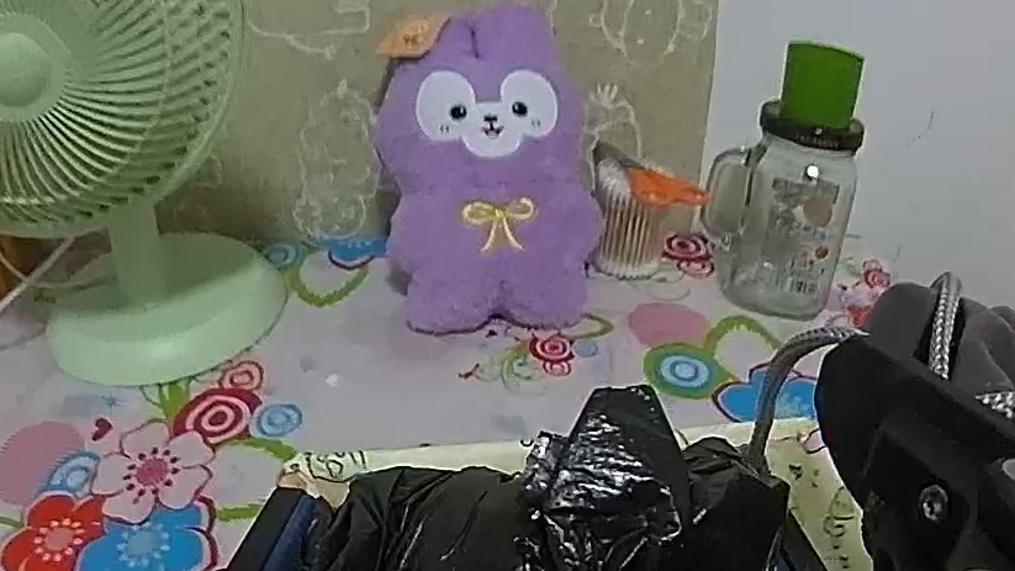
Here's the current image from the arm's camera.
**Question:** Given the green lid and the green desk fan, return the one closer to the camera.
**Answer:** The green desk fan.

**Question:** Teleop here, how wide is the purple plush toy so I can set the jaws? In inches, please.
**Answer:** Best guess: 4.7 inches.

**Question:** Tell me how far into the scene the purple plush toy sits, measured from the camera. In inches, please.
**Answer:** Looks like 18.2 inches.

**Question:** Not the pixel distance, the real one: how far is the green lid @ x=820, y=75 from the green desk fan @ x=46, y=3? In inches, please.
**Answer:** The distance is about 17.0 inches.

